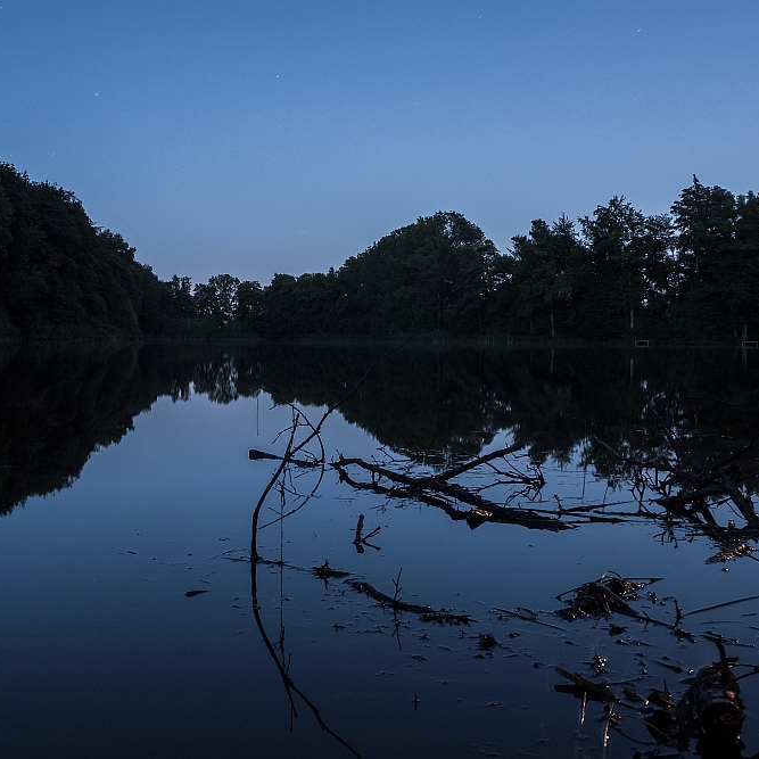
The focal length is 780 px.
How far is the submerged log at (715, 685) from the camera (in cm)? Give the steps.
Edge pixels: (713, 641), (738, 739)
True span ~ 38.4 cm
Span in the image = sqrt((738 - 713)**2 + (739 - 641)**2) = 101 px
Depth = focal length * true span / span in the image = 780 * 38.4 / 101 = 296.6 cm
